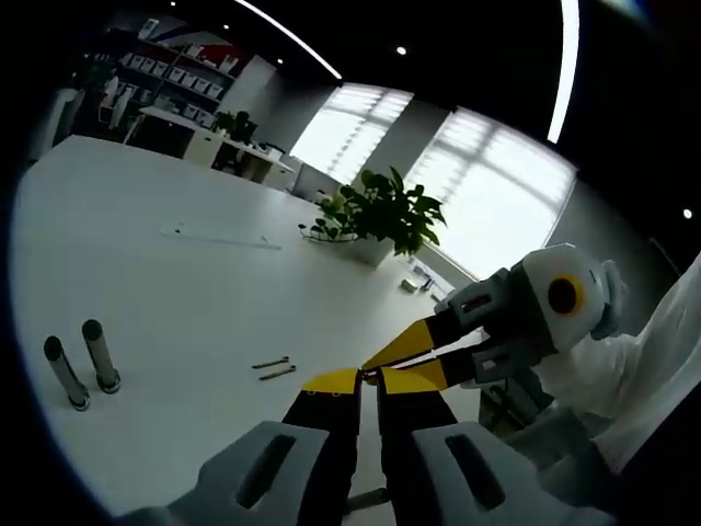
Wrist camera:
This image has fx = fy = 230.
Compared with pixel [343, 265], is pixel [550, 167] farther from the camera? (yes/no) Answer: yes
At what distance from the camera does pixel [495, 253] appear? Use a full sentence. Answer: The distance between the camera and pixel [495, 253] comes out to 218.9 centimeters.
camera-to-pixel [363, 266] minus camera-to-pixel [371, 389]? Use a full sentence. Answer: The offset in depth of pixel [363, 266] relative to pixel [371, 389] is 51.6 centimeters.
